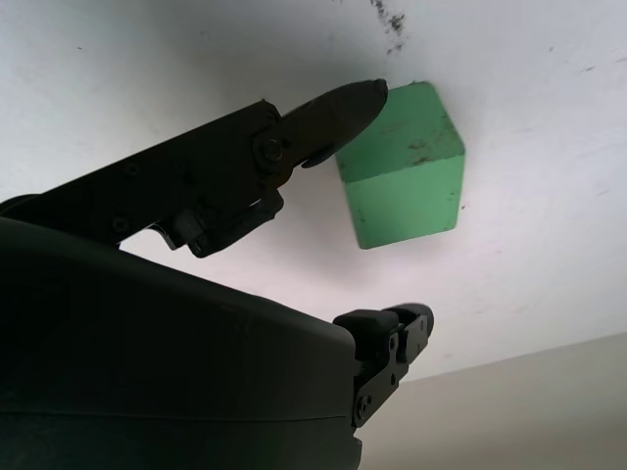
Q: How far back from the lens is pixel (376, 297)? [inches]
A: 13.9
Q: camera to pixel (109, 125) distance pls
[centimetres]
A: 17.0
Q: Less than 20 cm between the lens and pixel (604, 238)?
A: No
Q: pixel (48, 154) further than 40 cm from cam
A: No
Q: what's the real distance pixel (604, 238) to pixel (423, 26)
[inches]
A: 10.6
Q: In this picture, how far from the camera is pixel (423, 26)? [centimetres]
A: 15.1
